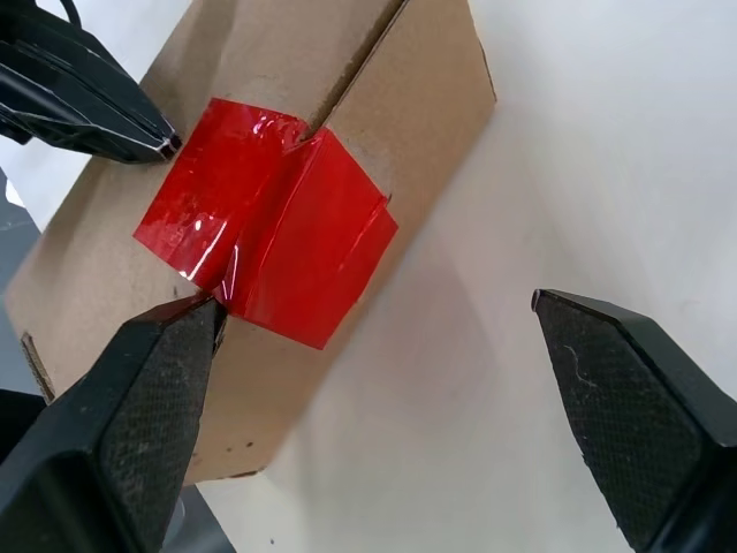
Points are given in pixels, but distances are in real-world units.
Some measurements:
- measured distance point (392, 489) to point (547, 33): 149 mm
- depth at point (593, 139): 131 mm
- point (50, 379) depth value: 118 mm
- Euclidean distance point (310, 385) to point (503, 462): 61 mm
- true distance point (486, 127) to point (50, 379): 147 mm
